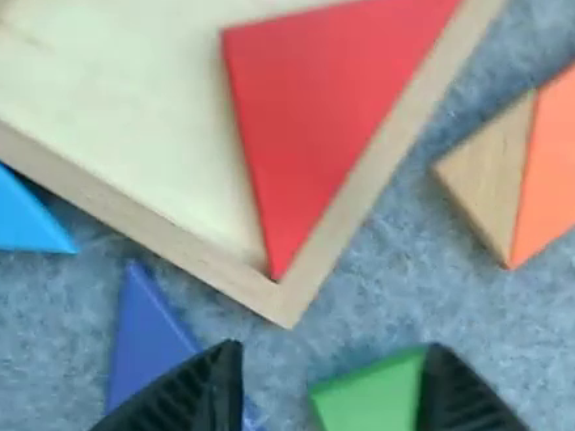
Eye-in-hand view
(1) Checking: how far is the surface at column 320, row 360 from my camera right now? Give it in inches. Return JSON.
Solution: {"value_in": 6.6}
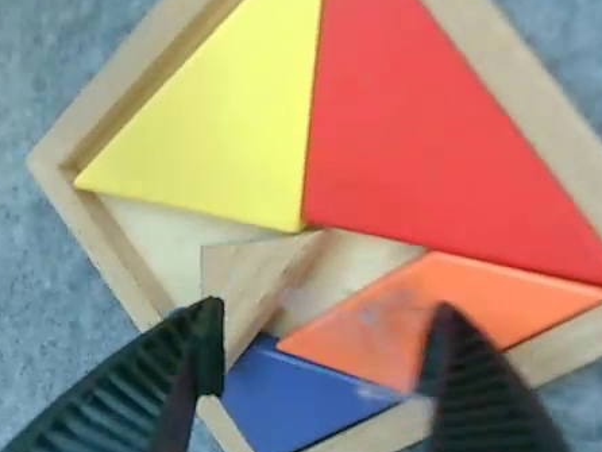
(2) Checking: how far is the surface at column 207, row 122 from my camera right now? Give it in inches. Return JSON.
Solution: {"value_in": 5.8}
